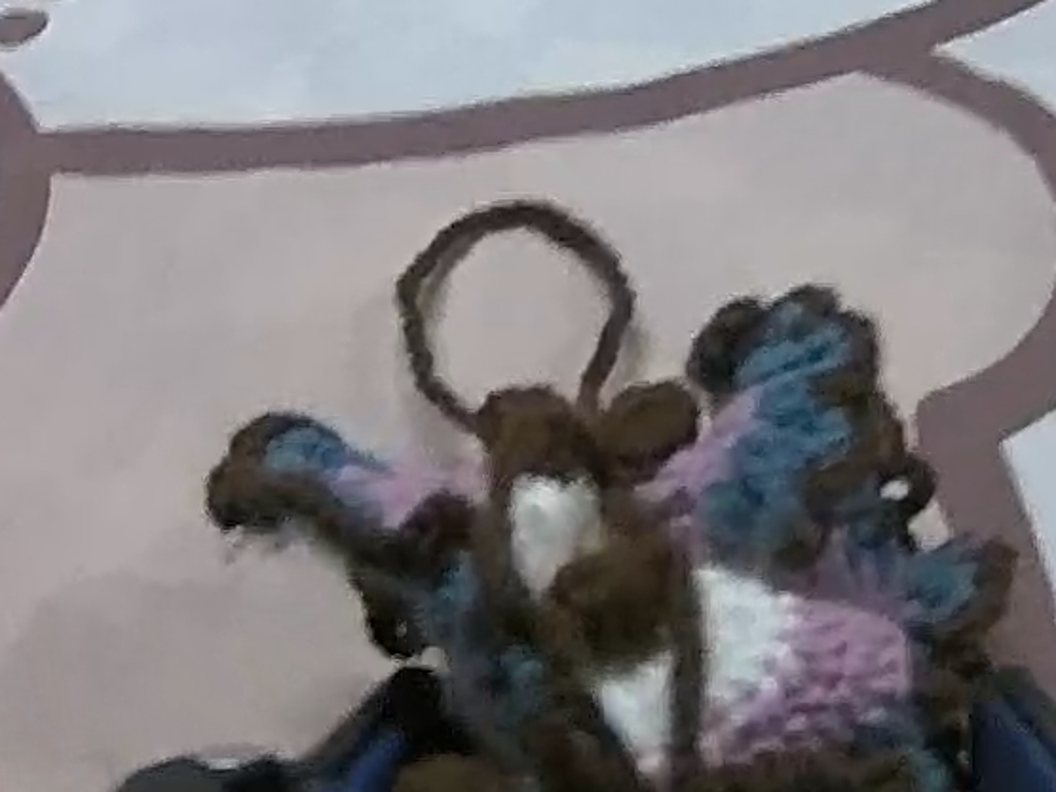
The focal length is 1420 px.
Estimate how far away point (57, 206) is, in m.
0.225
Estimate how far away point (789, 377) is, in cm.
13.4
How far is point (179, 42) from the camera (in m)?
0.248
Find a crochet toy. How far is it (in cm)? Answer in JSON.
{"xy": [678, 604], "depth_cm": 11.4}
